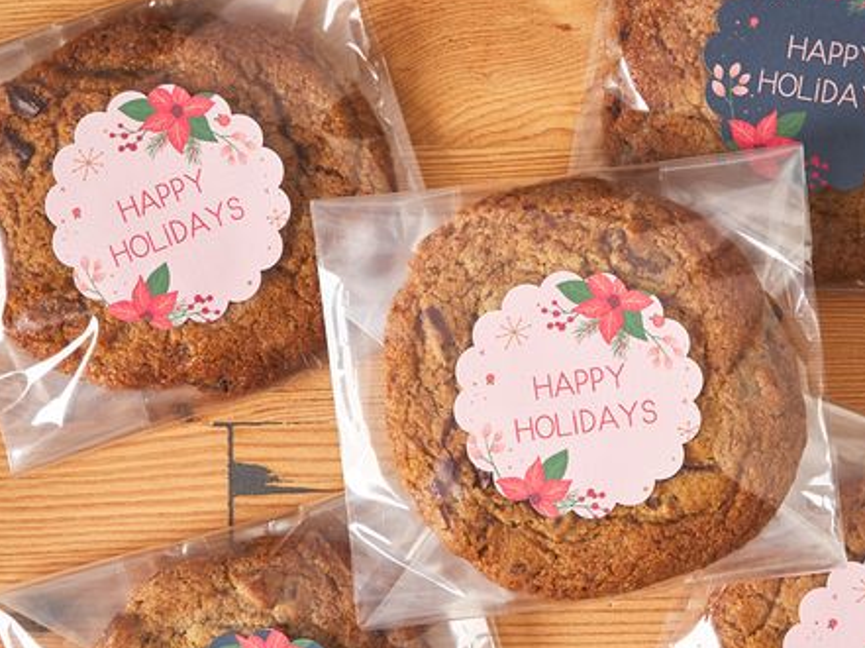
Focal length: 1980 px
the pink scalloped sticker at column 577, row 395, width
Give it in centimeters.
Approx. 5.5 centimeters.
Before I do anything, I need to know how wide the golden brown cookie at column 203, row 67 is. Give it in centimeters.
Approx. 9.6 centimeters.
